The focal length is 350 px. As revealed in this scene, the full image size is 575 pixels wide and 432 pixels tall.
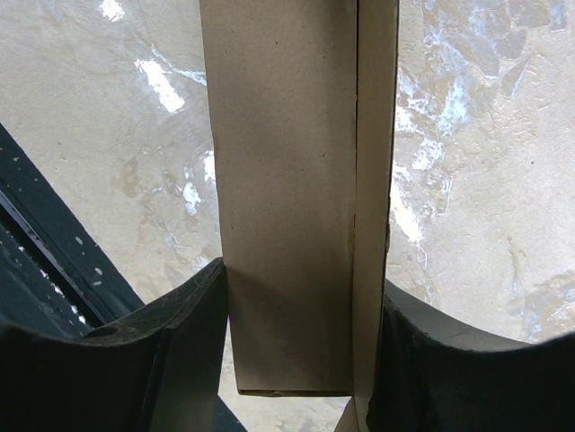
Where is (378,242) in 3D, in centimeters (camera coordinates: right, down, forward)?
(2.2, 0.5, 9.1)

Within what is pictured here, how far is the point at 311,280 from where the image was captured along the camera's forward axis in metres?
0.132

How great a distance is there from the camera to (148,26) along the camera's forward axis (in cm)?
19.7

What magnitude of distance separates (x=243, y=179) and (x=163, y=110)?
0.117 metres

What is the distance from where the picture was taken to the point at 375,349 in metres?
0.101

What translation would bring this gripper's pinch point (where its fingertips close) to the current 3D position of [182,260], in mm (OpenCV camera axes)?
(-73, 8, 86)

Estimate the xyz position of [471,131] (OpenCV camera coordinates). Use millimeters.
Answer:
(108, -54, 214)

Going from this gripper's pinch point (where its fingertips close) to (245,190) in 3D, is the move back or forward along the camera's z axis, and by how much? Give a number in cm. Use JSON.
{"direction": "back", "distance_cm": 2.5}

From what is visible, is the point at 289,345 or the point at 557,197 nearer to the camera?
the point at 289,345

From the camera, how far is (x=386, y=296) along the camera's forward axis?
3.92 inches

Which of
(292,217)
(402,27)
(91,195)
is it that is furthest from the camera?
(91,195)

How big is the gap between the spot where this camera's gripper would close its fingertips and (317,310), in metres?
0.024

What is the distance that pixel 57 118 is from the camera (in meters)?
0.210

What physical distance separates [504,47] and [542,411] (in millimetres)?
221

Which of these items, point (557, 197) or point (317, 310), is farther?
point (557, 197)

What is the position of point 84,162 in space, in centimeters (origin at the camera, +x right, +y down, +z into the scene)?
(-13.0, -3.7, 21.7)

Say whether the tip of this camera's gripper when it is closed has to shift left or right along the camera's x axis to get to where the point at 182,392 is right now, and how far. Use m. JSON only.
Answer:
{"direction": "left", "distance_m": 0.025}

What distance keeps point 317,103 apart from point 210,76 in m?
0.036

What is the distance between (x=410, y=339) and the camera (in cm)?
7.5

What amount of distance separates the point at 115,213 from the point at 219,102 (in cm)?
14.6

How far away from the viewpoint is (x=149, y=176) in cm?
22.0

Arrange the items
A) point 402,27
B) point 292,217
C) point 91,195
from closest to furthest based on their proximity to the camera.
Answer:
point 292,217, point 402,27, point 91,195

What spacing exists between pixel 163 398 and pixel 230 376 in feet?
0.681

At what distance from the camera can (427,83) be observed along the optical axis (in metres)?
0.206

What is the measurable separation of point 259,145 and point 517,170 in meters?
0.182

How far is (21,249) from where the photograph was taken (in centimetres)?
23.1
